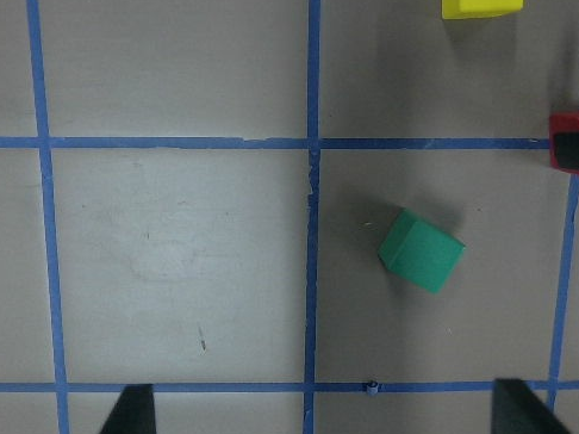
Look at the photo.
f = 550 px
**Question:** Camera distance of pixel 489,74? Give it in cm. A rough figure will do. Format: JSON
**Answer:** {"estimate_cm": 48}

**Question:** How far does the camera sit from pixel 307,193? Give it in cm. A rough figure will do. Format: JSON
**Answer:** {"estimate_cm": 50}

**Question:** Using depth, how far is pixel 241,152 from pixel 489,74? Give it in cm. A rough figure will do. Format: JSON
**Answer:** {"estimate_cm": 23}

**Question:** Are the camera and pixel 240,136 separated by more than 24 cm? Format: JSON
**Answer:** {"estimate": true}

